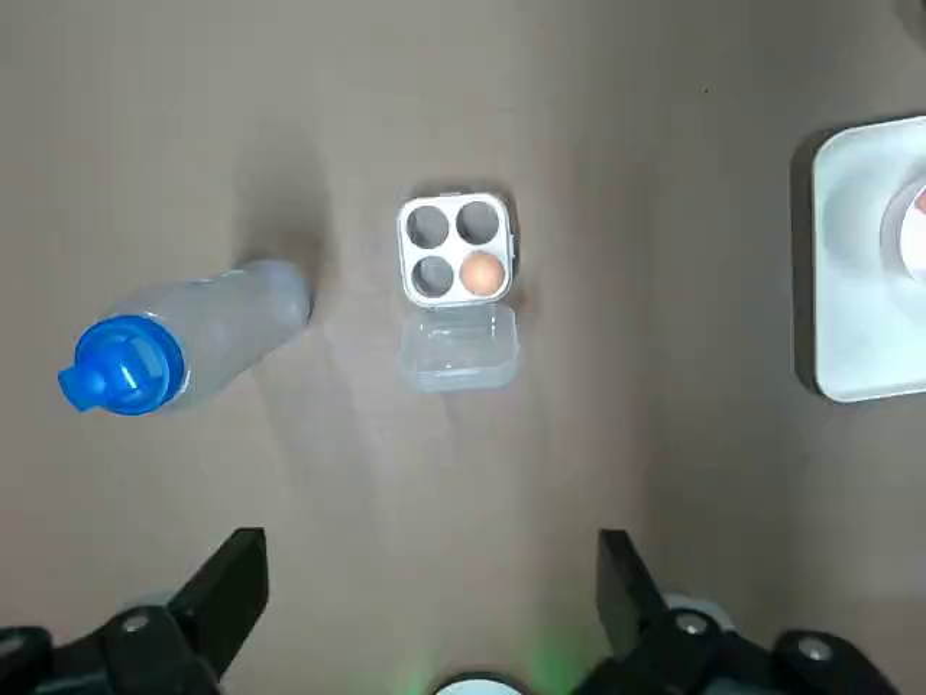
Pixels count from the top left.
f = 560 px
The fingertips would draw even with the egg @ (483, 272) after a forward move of 36.6 cm.
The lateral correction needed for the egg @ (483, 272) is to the right.
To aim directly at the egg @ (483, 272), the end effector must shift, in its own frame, up.
